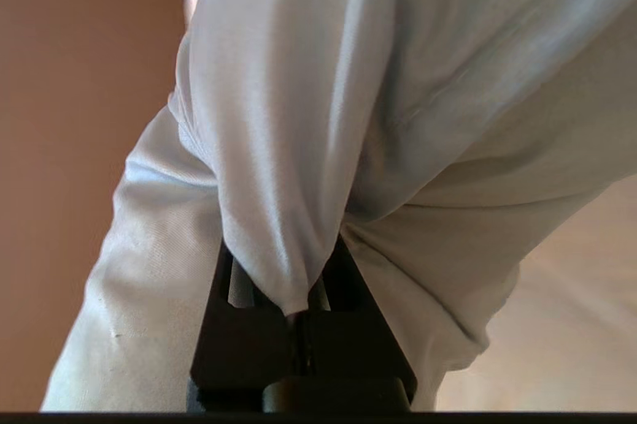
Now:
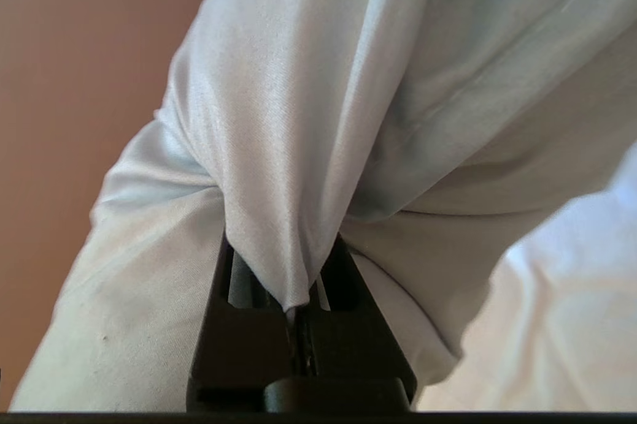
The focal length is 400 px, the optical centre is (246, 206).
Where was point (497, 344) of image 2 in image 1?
out of view
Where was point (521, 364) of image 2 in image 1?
out of view
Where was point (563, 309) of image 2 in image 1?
out of view
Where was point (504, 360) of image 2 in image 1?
out of view
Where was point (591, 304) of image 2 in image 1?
out of view
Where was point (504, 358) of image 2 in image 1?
out of view
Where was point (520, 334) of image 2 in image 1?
out of view
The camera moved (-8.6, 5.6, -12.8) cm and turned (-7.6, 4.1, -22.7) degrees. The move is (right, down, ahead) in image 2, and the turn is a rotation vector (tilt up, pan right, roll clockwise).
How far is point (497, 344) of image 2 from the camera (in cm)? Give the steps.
Match in image 1: out of view, so can't triangulate
Depth by eye: about 42.0 cm
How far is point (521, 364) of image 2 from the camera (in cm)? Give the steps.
Match in image 1: out of view, so can't triangulate
Depth by eye: about 40.2 cm
